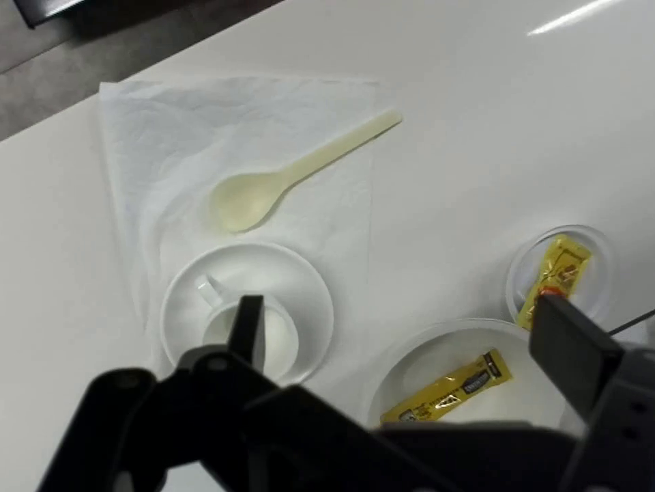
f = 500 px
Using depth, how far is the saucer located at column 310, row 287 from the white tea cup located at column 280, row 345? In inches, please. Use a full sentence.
Taking depth into account, the saucer located at column 310, row 287 and the white tea cup located at column 280, row 345 are 1.9 in apart.

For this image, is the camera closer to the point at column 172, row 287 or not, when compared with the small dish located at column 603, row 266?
Yes

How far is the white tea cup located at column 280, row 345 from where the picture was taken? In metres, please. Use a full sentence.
In camera coordinates, the white tea cup located at column 280, row 345 has a depth of 0.364 m.

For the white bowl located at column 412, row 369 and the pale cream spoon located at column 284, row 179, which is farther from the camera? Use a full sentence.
In terms of distance to the camera, between the white bowl located at column 412, row 369 and the pale cream spoon located at column 284, row 179 the larger belongs to the white bowl.

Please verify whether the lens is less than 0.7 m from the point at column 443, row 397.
Yes

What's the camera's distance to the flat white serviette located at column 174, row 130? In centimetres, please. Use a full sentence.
The flat white serviette located at column 174, row 130 sits 32.4 cm from the camera.

